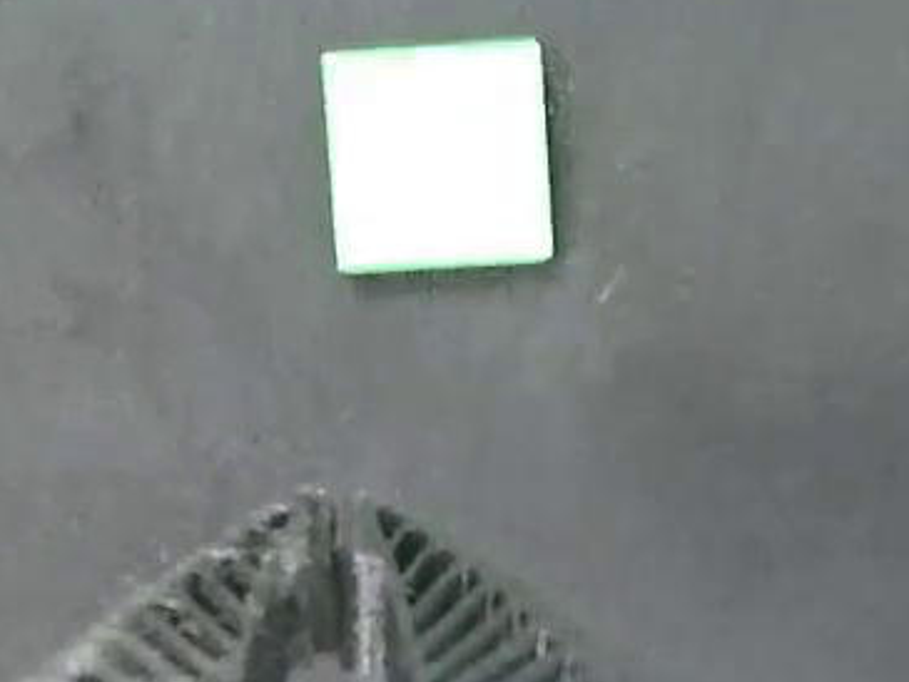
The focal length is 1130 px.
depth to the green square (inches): 7.8
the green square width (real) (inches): 1.5
